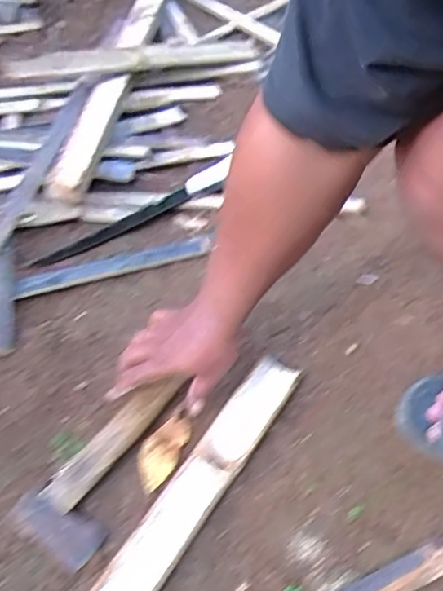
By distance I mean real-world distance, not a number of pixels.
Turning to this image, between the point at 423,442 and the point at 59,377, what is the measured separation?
1.445 ft

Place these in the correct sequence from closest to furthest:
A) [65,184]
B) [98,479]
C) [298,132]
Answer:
[298,132], [98,479], [65,184]

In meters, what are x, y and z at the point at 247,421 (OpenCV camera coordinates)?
(0.030, 0.144, 0.612)

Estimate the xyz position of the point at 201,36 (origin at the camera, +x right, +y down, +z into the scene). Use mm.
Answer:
(-37, -521, 1180)

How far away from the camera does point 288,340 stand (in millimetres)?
730

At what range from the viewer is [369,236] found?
88.0cm

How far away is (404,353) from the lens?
0.712 metres

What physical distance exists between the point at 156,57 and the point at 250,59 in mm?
206

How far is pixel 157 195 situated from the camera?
0.909 m

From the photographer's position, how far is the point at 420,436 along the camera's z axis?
602 mm

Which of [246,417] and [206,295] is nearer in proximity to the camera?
[206,295]

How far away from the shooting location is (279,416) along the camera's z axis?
0.642 meters

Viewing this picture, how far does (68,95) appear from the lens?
1004 mm

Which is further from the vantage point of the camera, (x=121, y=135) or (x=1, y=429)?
(x=121, y=135)

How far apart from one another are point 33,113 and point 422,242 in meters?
0.683

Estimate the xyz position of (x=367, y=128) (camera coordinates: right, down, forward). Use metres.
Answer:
(0.088, -0.099, 0.336)

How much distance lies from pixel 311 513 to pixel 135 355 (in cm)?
25.8

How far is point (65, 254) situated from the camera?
2.748ft

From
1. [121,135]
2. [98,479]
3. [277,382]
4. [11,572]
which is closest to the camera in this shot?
[11,572]

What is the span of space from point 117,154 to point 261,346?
0.428 m

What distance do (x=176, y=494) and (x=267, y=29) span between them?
1.093 metres

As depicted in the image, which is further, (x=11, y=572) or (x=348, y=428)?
(x=348, y=428)

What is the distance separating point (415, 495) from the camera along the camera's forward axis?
576 mm
